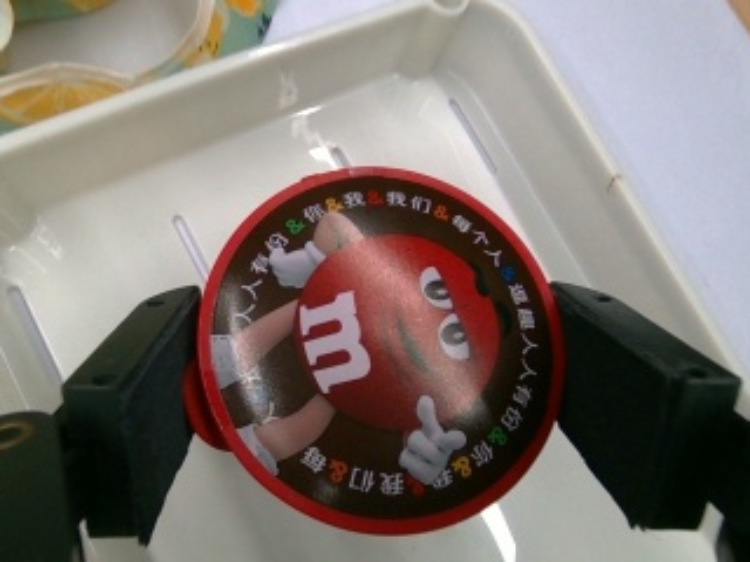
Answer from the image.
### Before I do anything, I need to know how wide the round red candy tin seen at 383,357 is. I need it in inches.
2.5 in

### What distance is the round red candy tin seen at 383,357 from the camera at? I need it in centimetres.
8.8 cm

